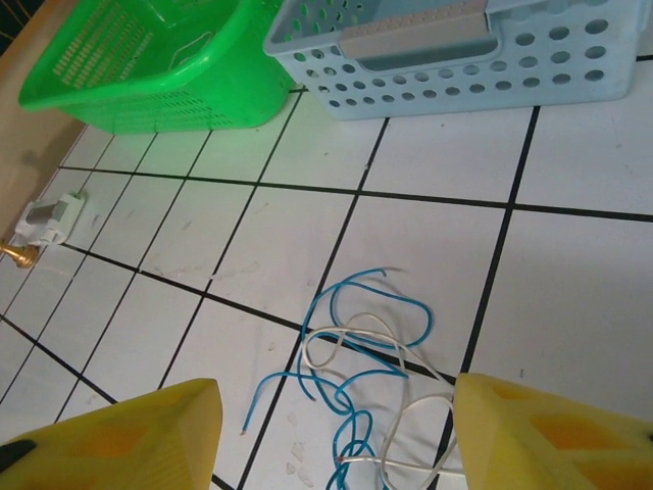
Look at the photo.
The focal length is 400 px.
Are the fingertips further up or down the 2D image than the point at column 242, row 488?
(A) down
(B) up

(B)

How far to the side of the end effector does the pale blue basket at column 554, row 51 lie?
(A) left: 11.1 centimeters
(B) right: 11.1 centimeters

(B)

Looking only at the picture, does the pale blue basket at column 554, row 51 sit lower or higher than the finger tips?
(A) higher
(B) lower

(A)

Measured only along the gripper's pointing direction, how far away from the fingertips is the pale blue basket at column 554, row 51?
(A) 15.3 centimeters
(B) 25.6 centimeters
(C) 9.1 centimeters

(A)

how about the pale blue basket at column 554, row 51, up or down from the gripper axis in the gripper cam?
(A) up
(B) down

(A)

